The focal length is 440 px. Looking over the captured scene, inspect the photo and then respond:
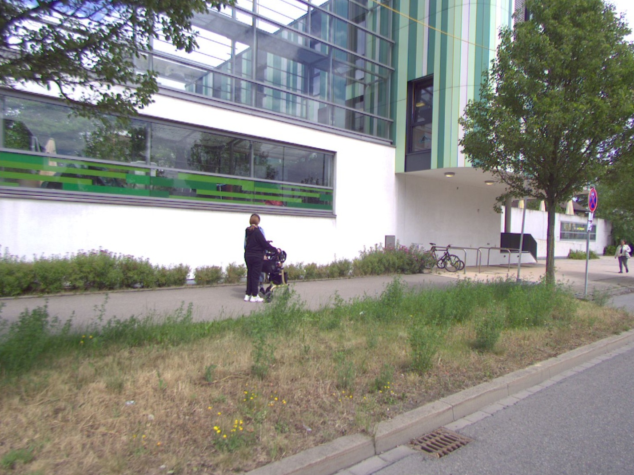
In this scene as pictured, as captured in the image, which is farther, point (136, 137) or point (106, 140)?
point (106, 140)

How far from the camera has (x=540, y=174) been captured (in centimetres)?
969

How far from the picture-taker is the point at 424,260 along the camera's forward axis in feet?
49.6

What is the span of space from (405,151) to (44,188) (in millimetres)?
11676

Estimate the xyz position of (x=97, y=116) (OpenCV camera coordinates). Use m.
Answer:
(-2.32, -1.23, 4.64)

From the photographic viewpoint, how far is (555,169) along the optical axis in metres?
9.31

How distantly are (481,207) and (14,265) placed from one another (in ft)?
60.4

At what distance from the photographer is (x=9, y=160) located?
8988 mm

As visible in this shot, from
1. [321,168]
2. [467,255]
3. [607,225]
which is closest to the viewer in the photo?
[321,168]

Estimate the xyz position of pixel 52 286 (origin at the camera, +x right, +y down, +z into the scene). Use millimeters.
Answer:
(-4896, 886, 8108)

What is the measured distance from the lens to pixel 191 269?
10.1m

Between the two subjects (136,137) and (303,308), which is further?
(136,137)

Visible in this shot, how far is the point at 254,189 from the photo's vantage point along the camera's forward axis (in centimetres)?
1281

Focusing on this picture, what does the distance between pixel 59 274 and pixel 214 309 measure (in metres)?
3.25

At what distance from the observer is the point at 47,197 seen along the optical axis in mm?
9324

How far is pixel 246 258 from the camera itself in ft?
28.4

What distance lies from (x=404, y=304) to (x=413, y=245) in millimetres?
7900

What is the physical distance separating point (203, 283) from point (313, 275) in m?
3.27

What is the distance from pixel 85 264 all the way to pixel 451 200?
14.8m

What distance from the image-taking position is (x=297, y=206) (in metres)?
13.8

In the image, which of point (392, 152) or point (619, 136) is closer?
point (619, 136)

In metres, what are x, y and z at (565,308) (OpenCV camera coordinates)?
(4.58, 1.26, 8.15)

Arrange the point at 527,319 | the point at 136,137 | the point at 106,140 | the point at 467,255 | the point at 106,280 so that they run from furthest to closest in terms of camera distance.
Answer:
1. the point at 106,140
2. the point at 467,255
3. the point at 136,137
4. the point at 106,280
5. the point at 527,319
